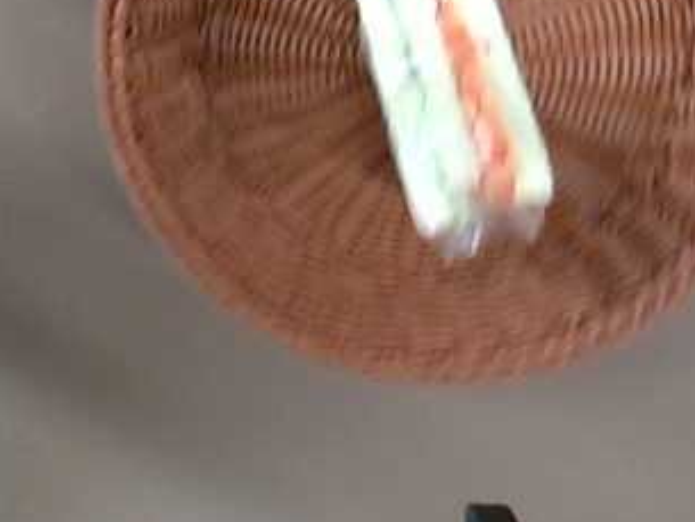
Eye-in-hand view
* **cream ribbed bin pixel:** not found
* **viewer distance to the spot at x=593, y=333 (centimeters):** 40.9
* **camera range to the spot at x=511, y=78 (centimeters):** 32.2
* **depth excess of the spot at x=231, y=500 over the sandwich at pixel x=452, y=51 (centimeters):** 20.9
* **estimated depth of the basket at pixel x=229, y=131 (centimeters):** 42.6
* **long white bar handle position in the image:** long white bar handle not visible
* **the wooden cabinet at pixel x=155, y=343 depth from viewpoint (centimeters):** no wooden cabinet visible
